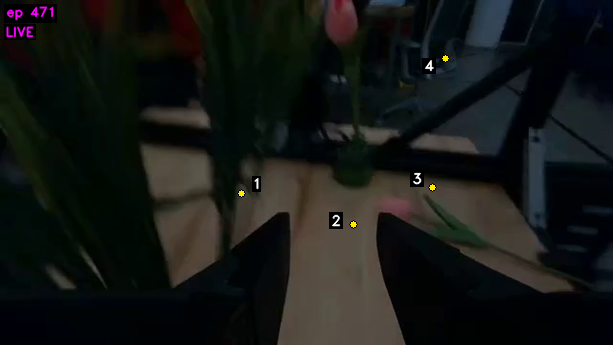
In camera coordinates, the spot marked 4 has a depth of 273.6 centimetres.
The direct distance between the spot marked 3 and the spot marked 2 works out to 17.9 centimetres.
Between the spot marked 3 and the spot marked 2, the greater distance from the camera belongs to the spot marked 3.
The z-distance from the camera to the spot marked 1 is 48.7 centimetres.
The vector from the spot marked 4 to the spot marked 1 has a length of 281.6 centimetres.
